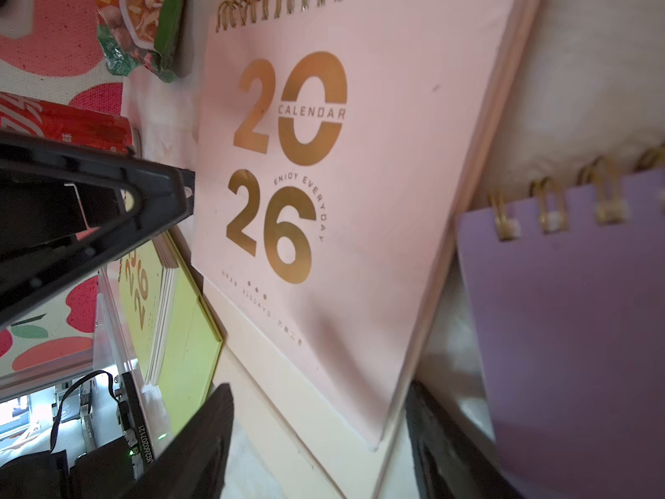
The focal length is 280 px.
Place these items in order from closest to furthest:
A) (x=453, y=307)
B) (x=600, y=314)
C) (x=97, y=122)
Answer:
(x=600, y=314) → (x=453, y=307) → (x=97, y=122)

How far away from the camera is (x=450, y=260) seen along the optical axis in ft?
0.28

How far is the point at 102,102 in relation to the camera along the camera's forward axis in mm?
351

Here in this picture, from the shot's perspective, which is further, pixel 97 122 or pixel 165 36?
pixel 97 122

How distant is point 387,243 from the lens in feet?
0.31

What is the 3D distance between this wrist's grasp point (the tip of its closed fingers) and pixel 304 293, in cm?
4.2

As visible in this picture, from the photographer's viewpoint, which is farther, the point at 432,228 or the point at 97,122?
the point at 97,122

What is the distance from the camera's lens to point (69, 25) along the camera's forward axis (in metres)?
0.29

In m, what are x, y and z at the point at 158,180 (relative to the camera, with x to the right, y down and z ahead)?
(-0.060, -0.022, 0.092)

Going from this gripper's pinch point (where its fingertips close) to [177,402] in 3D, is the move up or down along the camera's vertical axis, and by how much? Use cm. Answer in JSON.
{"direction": "down", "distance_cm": 8.1}

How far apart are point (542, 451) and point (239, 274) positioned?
14.1 cm

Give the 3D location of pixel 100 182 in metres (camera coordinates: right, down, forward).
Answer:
(-0.078, -0.021, 0.088)

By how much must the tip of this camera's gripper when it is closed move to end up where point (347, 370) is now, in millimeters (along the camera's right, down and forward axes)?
(11, -3, 18)

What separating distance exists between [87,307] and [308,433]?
0.65 m

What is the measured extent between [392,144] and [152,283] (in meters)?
0.25

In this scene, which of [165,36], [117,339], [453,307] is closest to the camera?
[453,307]

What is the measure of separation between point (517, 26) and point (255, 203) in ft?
0.38

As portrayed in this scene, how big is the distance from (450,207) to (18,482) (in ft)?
1.48

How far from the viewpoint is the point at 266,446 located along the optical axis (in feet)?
0.55

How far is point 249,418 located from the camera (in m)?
0.18

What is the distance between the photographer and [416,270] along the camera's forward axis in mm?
92

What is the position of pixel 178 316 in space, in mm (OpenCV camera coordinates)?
(-130, 52, 228)

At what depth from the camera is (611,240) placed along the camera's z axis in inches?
2.52

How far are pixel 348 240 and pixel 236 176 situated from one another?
0.08 m

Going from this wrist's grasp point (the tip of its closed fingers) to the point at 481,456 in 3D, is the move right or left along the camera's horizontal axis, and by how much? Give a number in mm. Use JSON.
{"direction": "right", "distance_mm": 41}

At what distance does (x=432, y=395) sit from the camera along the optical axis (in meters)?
0.10

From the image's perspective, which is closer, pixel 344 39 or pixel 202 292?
pixel 344 39
